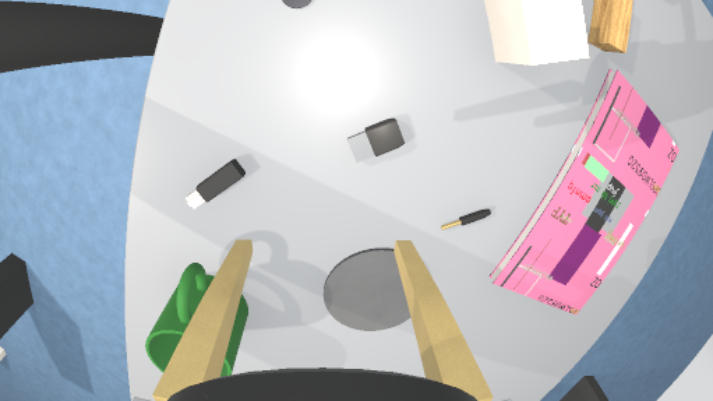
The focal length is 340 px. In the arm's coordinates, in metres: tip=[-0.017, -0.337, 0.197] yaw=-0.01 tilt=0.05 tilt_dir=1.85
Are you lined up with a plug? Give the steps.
Plug: pixel (376, 140)
Where the gripper would land: (326, 166)
Error right in the picture ~ 0.036 m
Error up in the picture ~ 0.023 m
Picture right, in the arm's axes = (cos(yaw), sin(yaw)) = (cos(-0.01), sin(-0.01)) = (1.000, -0.010)
Picture up, in the arm's axes = (-sin(yaw), cos(yaw)) = (0.010, 1.000)
Move = error right * picture right + error up * picture up = 0.036 * (1.000, -0.010) + 0.023 * (0.010, 1.000) = (0.036, 0.023) m
Target = tip + move = (-0.017, -0.337) + (0.036, 0.023) = (0.019, -0.314) m
Distance to move = sqrt(0.036**2 + 0.023**2) = 0.043 m
Lined up (within 0.02 m)? 0.043 >= 0.02, so no
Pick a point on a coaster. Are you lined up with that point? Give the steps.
Coaster: pixel (367, 291)
Where the gripper would land: (326, 166)
Error right in the picture ~ 0.039 m
Error up in the picture ~ -0.117 m
Picture right, in the arm's axes = (cos(yaw), sin(yaw)) = (cos(-0.01), sin(-0.01)) = (1.000, -0.010)
Picture up, in the arm's axes = (-sin(yaw), cos(yaw)) = (0.010, 1.000)
Move = error right * picture right + error up * picture up = 0.039 * (1.000, -0.010) + (-0.117) * (0.010, 1.000) = (0.038, -0.117) m
Target = tip + move = (-0.017, -0.337) + (0.038, -0.117) = (0.021, -0.454) m
Distance to move = sqrt(0.038**2 + (-0.117)**2) = 0.123 m
Lined up (within 0.02 m)? 0.123 >= 0.02, so no
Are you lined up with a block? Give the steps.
Block: pixel (611, 17)
Where the gripper would land: (326, 166)
Error right in the picture ~ 0.230 m
Error up in the picture ~ 0.140 m
Picture right, in the arm's axes = (cos(yaw), sin(yaw)) = (cos(-0.01), sin(-0.01)) = (1.000, -0.010)
Picture up, in the arm's axes = (-sin(yaw), cos(yaw)) = (0.010, 1.000)
Move = error right * picture right + error up * picture up = 0.230 * (1.000, -0.010) + 0.140 * (0.010, 1.000) = (0.231, 0.138) m
Target = tip + move = (-0.017, -0.337) + (0.231, 0.138) = (0.214, -0.199) m
Distance to move = sqrt(0.231**2 + 0.138**2) = 0.269 m
Lined up (within 0.02 m)? 0.269 >= 0.02, so no
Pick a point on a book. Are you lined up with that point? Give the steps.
Book: pixel (592, 201)
Where the gripper would land: (326, 166)
Error right in the picture ~ 0.256 m
Error up in the picture ~ -0.026 m
Picture right, in the arm's axes = (cos(yaw), sin(yaw)) = (cos(-0.01), sin(-0.01)) = (1.000, -0.010)
Picture up, in the arm's axes = (-sin(yaw), cos(yaw)) = (0.010, 1.000)
Move = error right * picture right + error up * picture up = 0.256 * (1.000, -0.010) + (-0.026) * (0.010, 1.000) = (0.256, -0.029) m
Target = tip + move = (-0.017, -0.337) + (0.256, -0.029) = (0.239, -0.366) m
Distance to move = sqrt(0.256**2 + (-0.029)**2) = 0.258 m
Lined up (within 0.02 m)? 0.258 >= 0.02, so no
